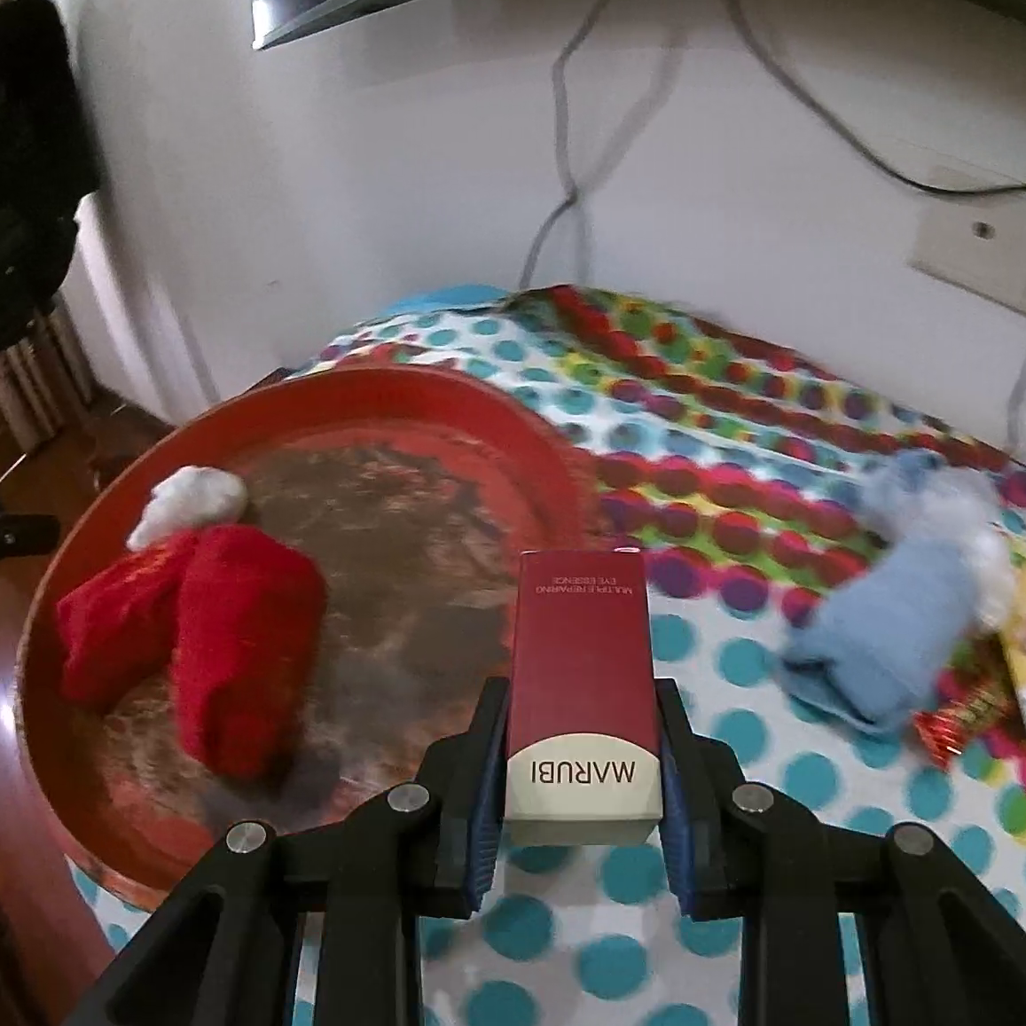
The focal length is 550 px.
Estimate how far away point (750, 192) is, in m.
0.298
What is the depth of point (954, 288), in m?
0.264
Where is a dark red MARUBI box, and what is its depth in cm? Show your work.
Position in the image: (584, 663)
Opposite edges: (510, 698), (656, 695)
Size in the image = √((656 − 510)² + (698 − 695)²) = 146 px
Physical size ≈ 2.8 cm
Depth = focal length × physical size ÷ size in the image = 550 × 2.8 ÷ 146 = 10.5 cm
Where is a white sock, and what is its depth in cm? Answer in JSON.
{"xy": [197, 499], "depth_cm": 24.5}
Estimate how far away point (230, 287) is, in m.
0.678
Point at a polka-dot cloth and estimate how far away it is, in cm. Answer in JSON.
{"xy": [760, 486], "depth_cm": 29.5}
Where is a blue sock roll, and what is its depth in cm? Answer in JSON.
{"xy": [884, 654], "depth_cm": 18.7}
